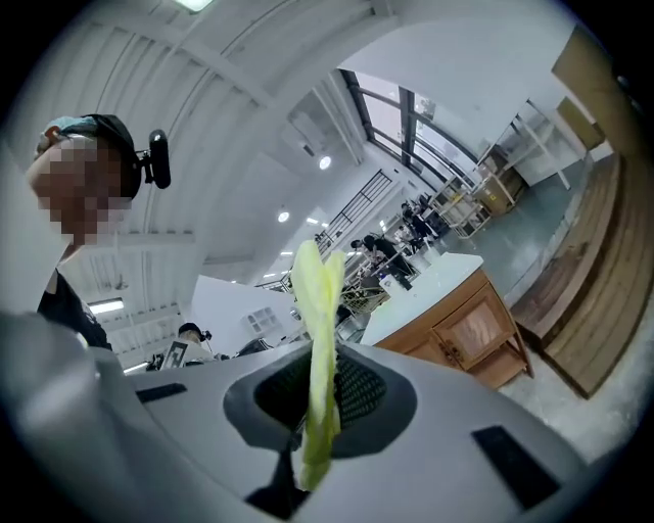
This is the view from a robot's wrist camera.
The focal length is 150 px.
Query: Which is nearest the camera out of point (438, 227) and point (411, 176)?
Result: point (438, 227)
Query: Less than 30 feet from the camera: is that where point (244, 308) is?
Result: yes
Query: Point (191, 252) is how far from the camera in feet? A rough figure will do.
Result: 6 feet
Query: If I'm looking through this camera, how far away is point (362, 188) in feet? A rough figure will do.
Result: 20 feet
Query: how far point (362, 188) from point (438, 227)
Give it in feet. A rough figure will do.
Result: 12 feet
Query: Looking at this photo, what's the depth of point (235, 152) in feet? A rough figure will do.
Result: 4 feet
